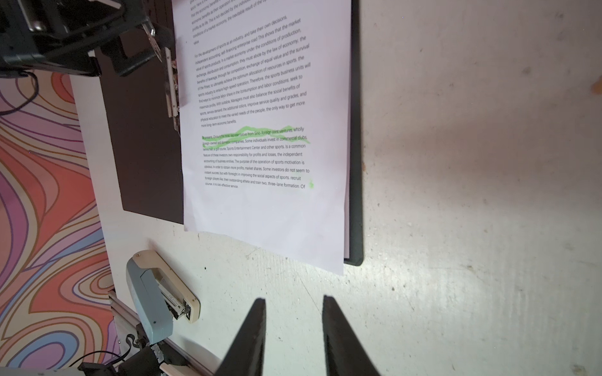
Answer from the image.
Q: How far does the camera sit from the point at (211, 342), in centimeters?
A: approx. 32.8 centimeters
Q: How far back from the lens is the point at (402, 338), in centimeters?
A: approx. 17.0 centimeters
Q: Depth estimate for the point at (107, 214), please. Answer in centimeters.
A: approx. 49.8 centimeters
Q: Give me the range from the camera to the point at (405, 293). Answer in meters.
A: approx. 0.163 meters
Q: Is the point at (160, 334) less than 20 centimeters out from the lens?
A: no
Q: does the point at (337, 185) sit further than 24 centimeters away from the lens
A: no
